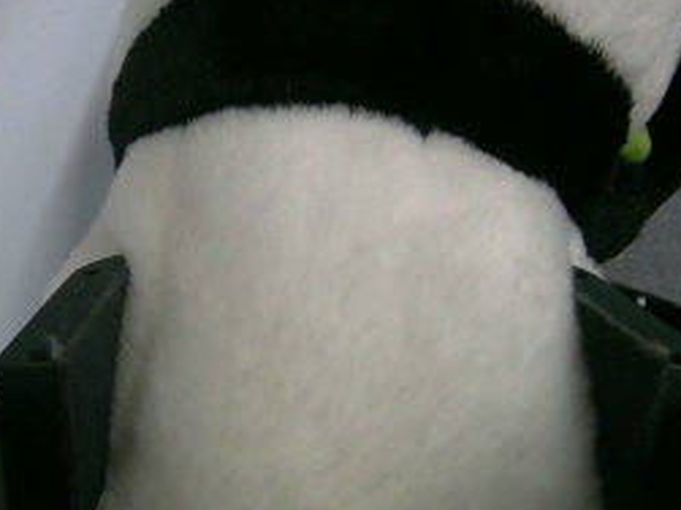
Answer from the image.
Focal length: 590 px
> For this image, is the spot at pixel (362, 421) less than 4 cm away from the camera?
No.
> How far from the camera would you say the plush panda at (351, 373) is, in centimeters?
8
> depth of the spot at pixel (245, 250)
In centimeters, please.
8
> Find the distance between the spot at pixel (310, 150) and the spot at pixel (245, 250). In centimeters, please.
3
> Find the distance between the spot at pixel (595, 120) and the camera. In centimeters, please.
12
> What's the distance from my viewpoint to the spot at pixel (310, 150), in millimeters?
103
